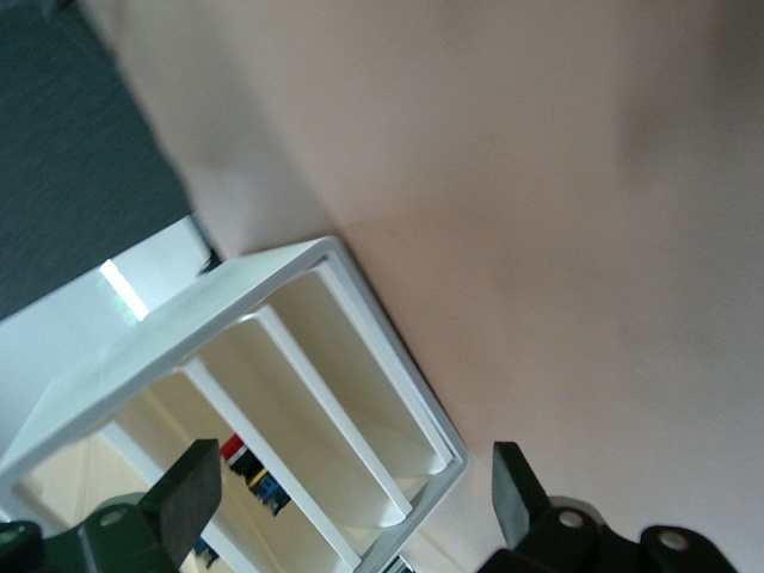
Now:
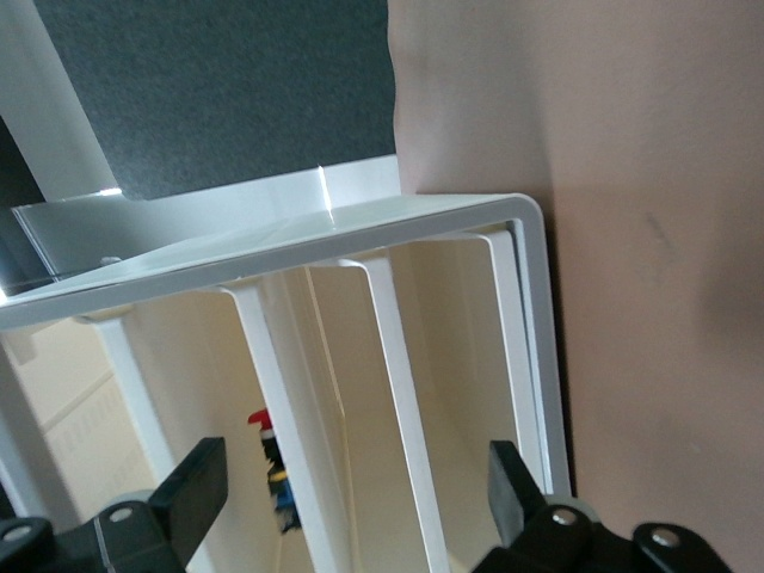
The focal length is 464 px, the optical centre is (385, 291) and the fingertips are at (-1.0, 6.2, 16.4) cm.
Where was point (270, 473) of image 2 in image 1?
[247, 482]
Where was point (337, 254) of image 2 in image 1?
[239, 315]
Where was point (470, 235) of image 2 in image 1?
[307, 270]
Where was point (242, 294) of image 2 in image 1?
[191, 364]
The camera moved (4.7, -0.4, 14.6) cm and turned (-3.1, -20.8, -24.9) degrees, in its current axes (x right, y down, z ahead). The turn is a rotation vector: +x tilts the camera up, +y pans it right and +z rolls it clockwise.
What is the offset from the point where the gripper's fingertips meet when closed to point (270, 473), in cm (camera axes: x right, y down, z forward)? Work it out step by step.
In image 1: (247, 482)
Lens distortion: small
Without the rotation = (247, 482) rotated by (3.1, 20.8, 24.9) degrees = (359, 408)
Parallax in x = 359 - 270 = 89 px
Pixels from centre = 359 - 385 = -26 px
Depth = (focal length * move right - pixels from centre * move ahead) / parallax = (464 * 4.7 - (-26) * 14.6) / 89 = (2180.8 - (-379.6)) / 89 = 2560.4 / 89 = 28.8 cm
Right of the camera = (x - centre x) * depth / focal length = (270 - 385) * 28.8 / 464 = -7.1 cm
Down from the camera = (y - centre y) * depth / focal length = (473 - 291) * 28.8 / 464 = 11.3 cm
From the fingertips = (right, down, depth) - fingertips = (-7.1, 11.3, 28.8) - (-1.0, 6.2, 16.4) = (-6.1, 5.1, 12.4) cm
Would closing now pinch that exact spot? no
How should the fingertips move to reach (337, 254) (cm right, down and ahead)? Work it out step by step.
In image 1: (239, 315)
Lens distortion: small
Without the rotation = (239, 315) rotated by (3.1, 20.8, 24.9) degrees = (416, 264)
Parallax in x = 416 - 337 = 79 px
Pixels from centre = 416 - 385 = 31 px
Depth = (focal length * move right - pixels from centre * move ahead) / parallax = (464 * 4.7 - 31 * 14.6) / 79 = (2180.8 - 452.6) / 79 = 1728.2 / 79 = 21.9 cm
Right of the camera = (x - centre x) * depth / focal length = (337 - 385) * 21.9 / 464 = -2.3 cm
Down from the camera = (y - centre y) * depth / focal length = (254 - 291) * 21.9 / 464 = -1.7 cm
From the fingertips = (right, down, depth) - fingertips = (-2.3, -1.7, 21.9) - (-1.0, 6.2, 16.4) = (-1.3, -7.9, 5.5) cm
Would closing now pinch that exact spot? no
